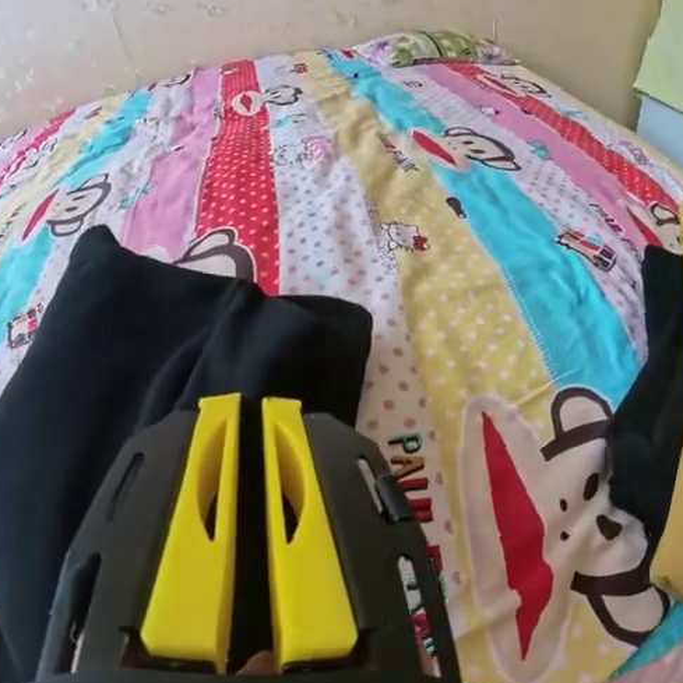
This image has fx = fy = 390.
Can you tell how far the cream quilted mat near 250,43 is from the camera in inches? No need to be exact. not visible
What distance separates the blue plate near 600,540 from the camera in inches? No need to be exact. not in frame
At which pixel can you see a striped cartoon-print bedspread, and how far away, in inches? 443,192, 17in
